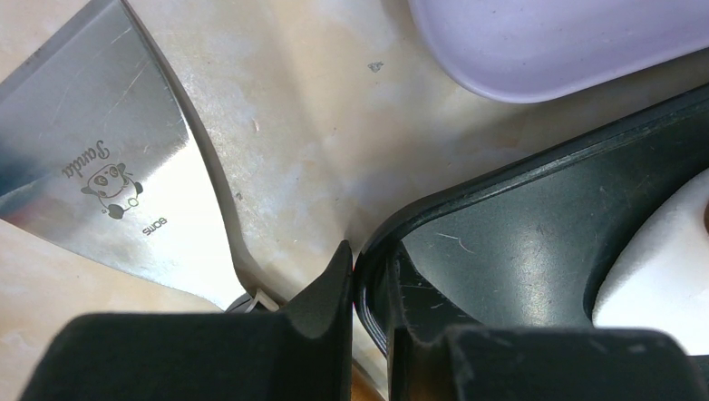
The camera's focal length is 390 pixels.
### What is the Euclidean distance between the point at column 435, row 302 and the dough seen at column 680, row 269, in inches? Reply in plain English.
~4.8 inches

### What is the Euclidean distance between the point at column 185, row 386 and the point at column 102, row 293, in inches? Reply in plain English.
~6.1 inches

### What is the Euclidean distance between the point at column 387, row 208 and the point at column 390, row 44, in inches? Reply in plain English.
~2.2 inches

